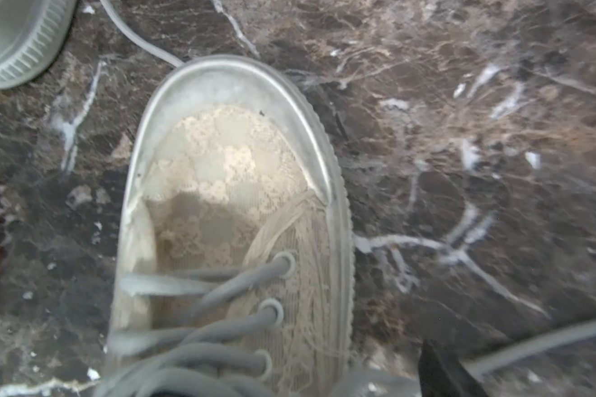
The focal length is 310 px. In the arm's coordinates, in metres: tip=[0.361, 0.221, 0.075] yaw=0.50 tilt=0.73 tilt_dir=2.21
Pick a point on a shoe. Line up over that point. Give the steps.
Shoe: at (226, 168)
Where the gripper would land: (330, 325)
Offset right in the image: about -0.037 m
Offset up in the image: about 0.061 m
Image right, in the arm's axes = (cos(yaw), sin(yaw)) = (cos(0.50), sin(0.50)) = (0.878, 0.479)
Image up, in the arm's axes = (-sin(yaw), cos(yaw)) = (-0.479, 0.878)
Move = offset right * image right + offset up * image up = -0.037 * (0.878, 0.479) + 0.061 * (-0.479, 0.878) = (-0.062, 0.036) m
Target = tip + move = (0.361, 0.221) + (-0.062, 0.036) = (0.299, 0.257) m
Distance to move = sqrt((-0.062)^2 + 0.036^2) = 0.072 m
Lined up already (within 0.02 m)? 0.072 >= 0.02, so no
